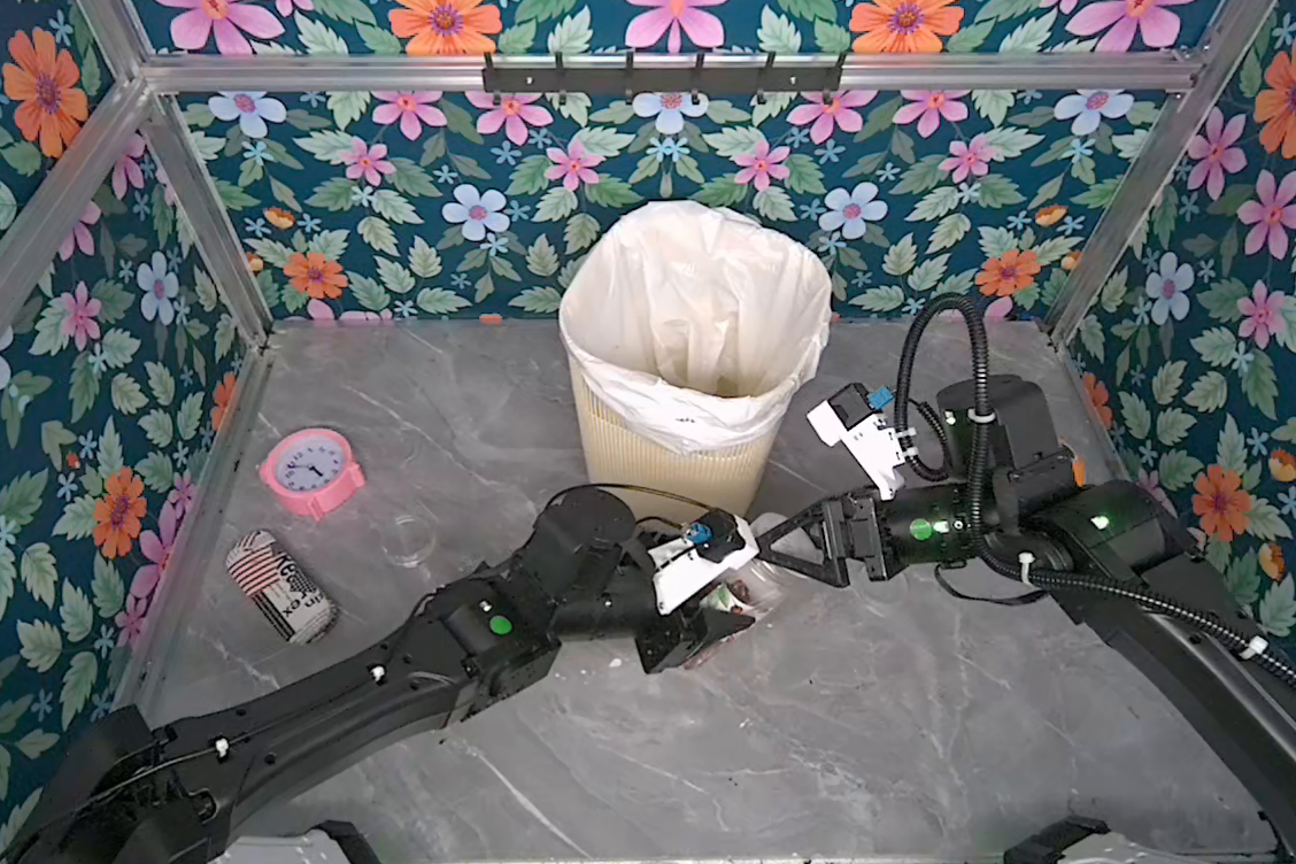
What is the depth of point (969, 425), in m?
0.567
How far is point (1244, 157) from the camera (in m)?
0.917
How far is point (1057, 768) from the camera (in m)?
0.845
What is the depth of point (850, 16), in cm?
92.1
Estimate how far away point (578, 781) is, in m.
0.834
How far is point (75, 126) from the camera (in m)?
0.865
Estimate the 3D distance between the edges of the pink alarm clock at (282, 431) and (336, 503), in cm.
12.0
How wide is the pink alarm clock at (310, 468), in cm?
10.4
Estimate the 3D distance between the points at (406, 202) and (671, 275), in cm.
38.1
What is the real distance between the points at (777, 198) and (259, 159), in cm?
66.0
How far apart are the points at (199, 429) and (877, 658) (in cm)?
90.0
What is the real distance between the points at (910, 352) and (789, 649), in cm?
43.0
